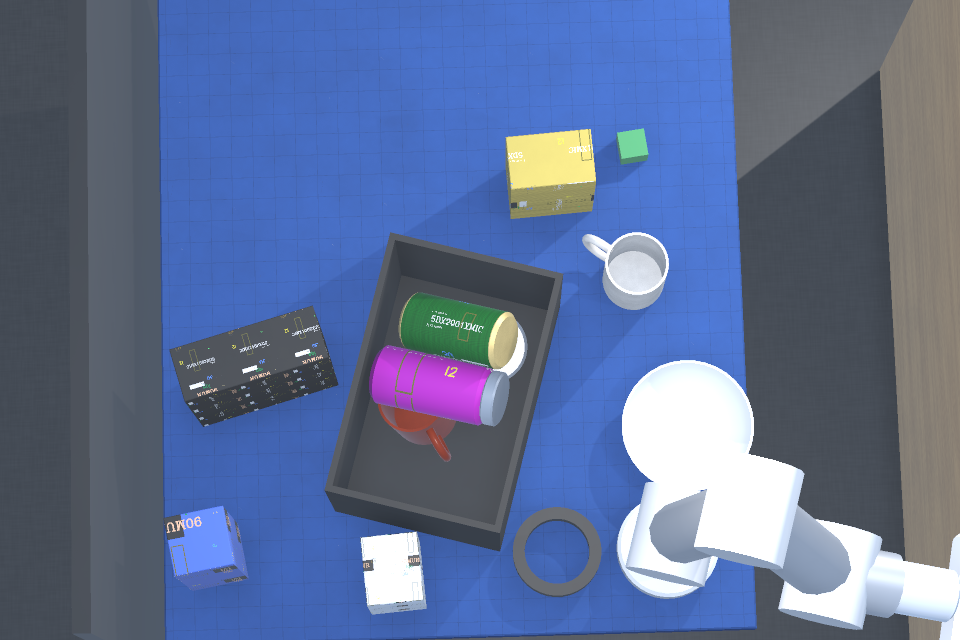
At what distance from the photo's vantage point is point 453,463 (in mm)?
3587

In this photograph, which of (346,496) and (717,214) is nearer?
(346,496)

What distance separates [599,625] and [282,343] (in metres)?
0.51

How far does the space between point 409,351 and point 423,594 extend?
0.28m

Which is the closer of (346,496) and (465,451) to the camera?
(346,496)

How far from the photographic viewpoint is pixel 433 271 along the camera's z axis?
354.8cm

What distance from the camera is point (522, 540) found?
355.0 cm

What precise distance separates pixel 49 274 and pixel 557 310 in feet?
3.96

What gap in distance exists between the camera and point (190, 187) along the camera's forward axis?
143.65 inches

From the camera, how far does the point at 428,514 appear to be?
132.26 inches

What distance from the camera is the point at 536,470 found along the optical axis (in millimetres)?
3588

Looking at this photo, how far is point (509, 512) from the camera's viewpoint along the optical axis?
3.57 metres

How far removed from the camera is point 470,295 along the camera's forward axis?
11.879 feet

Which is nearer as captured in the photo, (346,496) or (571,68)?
(346,496)

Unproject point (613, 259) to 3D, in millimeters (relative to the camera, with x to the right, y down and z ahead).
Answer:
(159, -72, 3626)

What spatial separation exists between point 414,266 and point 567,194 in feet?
0.65

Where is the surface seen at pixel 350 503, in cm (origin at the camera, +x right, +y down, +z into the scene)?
(-14.7, 20.8, 344.0)

